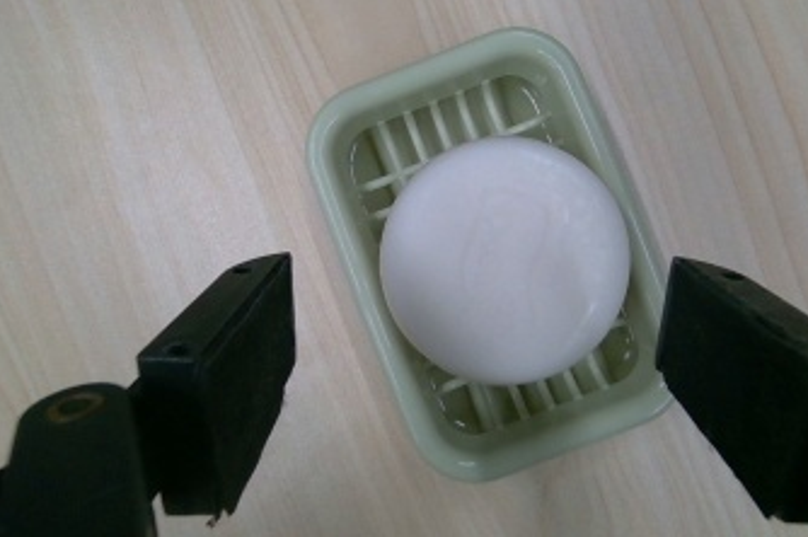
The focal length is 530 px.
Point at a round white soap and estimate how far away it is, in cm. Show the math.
Location: (506, 257)
Opposite edges: (381, 260), (630, 260)
Apparent size = 630 - 381 = 249 px
Actual size ≈ 6.4 cm
Depth = focal length · actual size / apparent size = 530 · 6.4 / 249 = 13.6 cm
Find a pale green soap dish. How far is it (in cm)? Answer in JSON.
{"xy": [342, 153], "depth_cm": 15.8}
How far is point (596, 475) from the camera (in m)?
0.18
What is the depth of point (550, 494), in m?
0.18
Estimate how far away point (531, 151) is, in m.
0.13
